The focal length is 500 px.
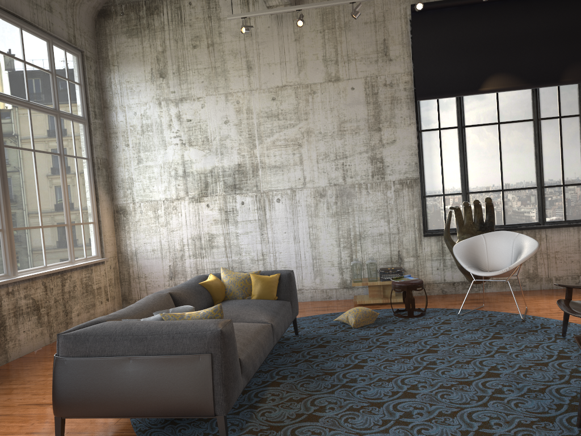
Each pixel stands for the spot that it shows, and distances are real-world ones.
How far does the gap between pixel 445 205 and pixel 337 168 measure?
180 cm

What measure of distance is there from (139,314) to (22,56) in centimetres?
463

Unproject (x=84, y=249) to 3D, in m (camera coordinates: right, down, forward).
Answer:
(-3.22, 0.24, 7.87)

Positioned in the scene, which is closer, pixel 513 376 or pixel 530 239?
pixel 513 376

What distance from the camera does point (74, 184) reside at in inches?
304

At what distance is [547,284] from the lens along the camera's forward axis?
7731 millimetres

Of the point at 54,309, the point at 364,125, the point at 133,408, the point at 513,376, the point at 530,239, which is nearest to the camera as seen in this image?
the point at 133,408

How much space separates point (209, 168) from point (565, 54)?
5737mm

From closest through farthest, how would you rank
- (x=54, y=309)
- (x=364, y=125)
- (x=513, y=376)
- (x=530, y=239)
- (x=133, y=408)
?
(x=133, y=408)
(x=513, y=376)
(x=530, y=239)
(x=54, y=309)
(x=364, y=125)

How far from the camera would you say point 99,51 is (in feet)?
28.0

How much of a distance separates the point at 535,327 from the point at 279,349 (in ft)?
9.48

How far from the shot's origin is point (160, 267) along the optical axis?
28.3 feet

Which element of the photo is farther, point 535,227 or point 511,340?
point 535,227

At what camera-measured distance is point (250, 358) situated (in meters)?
3.89

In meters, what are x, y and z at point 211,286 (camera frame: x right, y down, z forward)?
(-0.87, 0.58, 5.59)

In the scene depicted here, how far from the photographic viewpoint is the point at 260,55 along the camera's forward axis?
8.14 meters

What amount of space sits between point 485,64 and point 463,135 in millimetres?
1087

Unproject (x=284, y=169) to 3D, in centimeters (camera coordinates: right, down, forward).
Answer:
(-10, -106, 820)

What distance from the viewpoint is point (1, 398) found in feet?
15.5

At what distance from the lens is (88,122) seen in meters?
8.22

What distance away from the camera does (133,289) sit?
8.72 m

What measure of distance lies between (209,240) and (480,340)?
4.72 metres

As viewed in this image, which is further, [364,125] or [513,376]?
[364,125]
